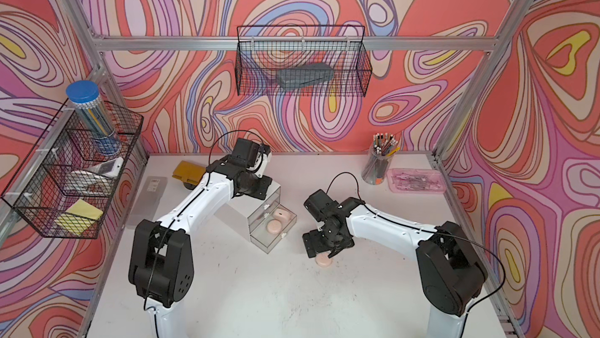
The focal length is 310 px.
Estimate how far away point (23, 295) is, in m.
0.68
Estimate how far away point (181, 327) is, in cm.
60.9
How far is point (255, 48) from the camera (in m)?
0.90
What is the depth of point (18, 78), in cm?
66.5
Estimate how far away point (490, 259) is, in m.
0.98
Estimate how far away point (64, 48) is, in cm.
81.4
